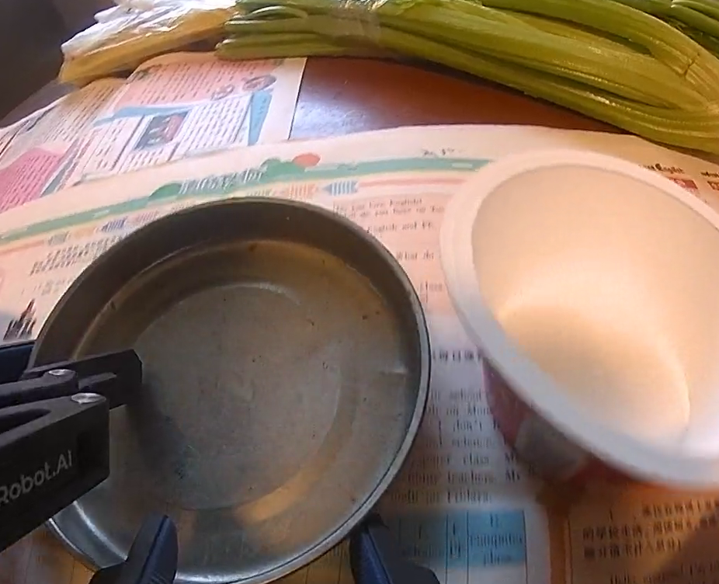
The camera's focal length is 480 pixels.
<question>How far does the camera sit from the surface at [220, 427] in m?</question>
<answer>0.138 meters</answer>
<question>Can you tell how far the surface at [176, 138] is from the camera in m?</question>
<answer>0.291 meters</answer>
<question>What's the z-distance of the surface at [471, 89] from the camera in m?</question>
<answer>0.287 meters</answer>
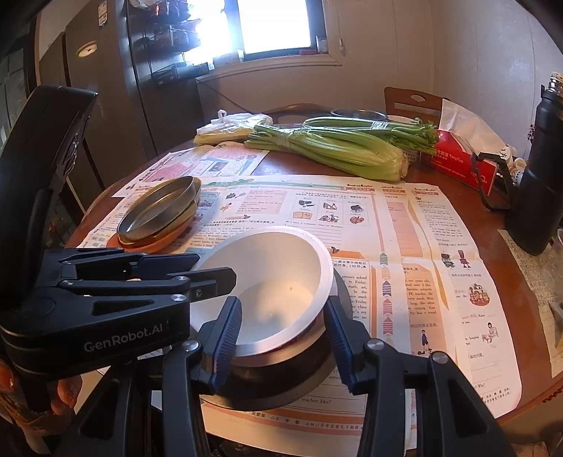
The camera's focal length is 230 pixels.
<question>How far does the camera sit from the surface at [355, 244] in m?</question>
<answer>0.248 meters</answer>
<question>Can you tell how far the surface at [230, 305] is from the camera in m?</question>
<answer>0.107 meters</answer>
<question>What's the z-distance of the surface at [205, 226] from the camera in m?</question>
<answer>0.308 meters</answer>
